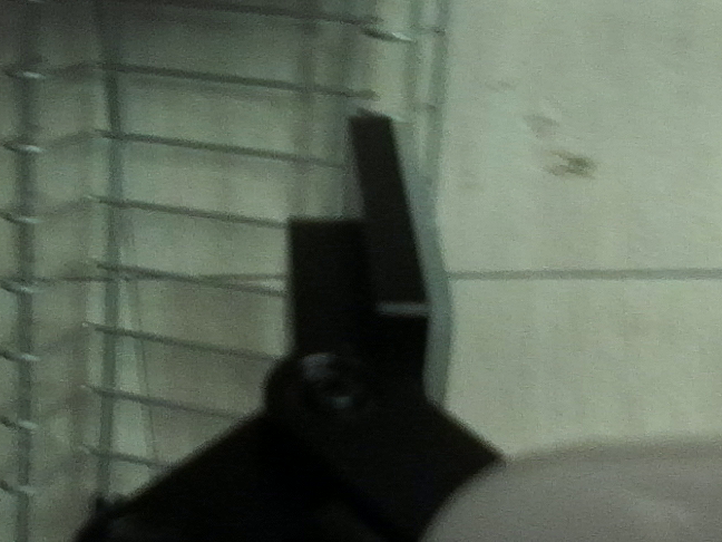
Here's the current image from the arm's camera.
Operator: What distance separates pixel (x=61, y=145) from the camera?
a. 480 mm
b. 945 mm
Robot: a. 480 mm
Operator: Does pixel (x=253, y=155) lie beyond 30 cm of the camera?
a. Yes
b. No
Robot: a. Yes
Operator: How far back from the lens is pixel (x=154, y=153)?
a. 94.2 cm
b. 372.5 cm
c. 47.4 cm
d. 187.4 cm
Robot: c. 47.4 cm
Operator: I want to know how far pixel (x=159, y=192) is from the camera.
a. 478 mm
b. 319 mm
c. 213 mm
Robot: a. 478 mm
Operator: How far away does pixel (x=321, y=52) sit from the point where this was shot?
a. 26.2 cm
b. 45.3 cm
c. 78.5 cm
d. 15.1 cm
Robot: b. 45.3 cm
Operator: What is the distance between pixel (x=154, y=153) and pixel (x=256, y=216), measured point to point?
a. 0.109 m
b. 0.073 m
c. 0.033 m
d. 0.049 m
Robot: d. 0.049 m
